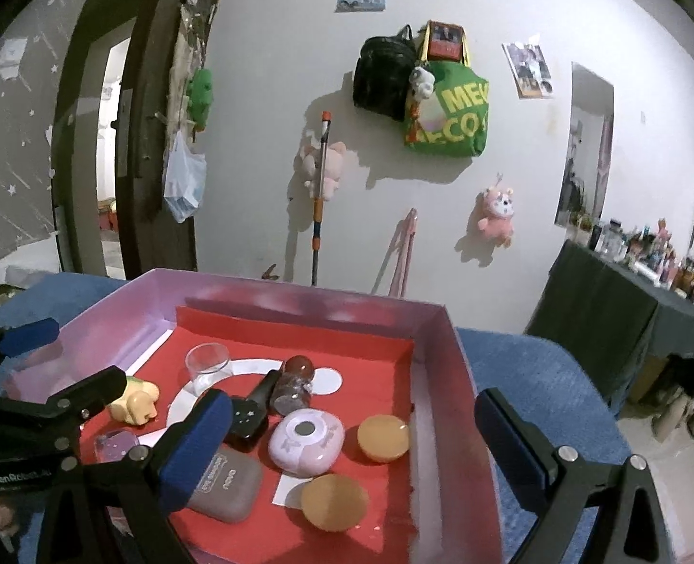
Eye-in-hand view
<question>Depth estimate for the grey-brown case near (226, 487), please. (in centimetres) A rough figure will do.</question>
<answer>It's roughly 13 centimetres from the lens.</answer>
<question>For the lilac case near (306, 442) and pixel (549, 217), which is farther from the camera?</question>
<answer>Pixel (549, 217), I'd say.</answer>
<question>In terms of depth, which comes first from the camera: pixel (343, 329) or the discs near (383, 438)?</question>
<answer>I'd say the discs near (383, 438).</answer>
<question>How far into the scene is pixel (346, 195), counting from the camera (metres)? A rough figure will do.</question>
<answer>The camera is 1.23 metres from pixel (346, 195).</answer>
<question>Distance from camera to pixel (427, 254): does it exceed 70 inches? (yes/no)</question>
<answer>No.</answer>
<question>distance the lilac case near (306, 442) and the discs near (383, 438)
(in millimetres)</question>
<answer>They're about 52 millimetres apart.</answer>
